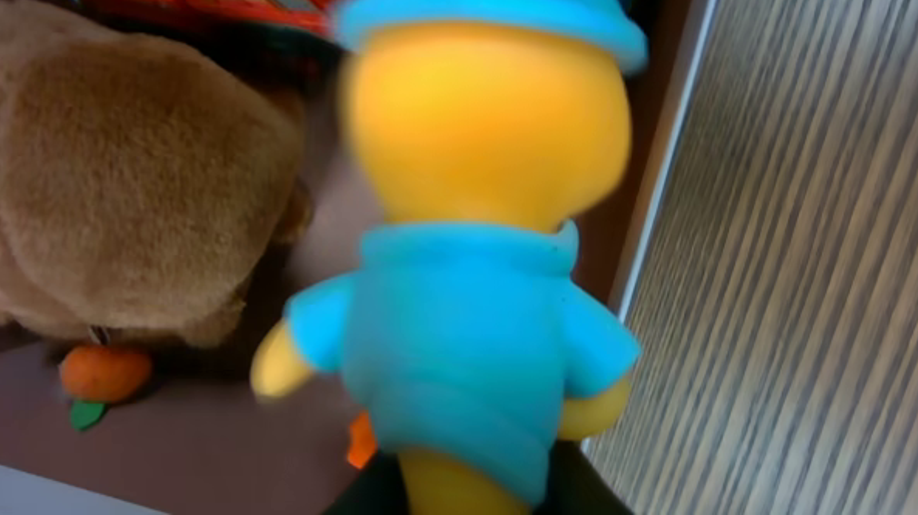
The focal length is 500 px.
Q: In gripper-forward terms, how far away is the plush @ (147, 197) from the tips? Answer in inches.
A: 1.7 inches.
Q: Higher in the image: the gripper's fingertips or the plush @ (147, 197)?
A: The plush @ (147, 197).
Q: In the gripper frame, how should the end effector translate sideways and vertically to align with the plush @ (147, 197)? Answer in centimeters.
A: 8.1 centimeters to the left, then 2.8 centimeters up.
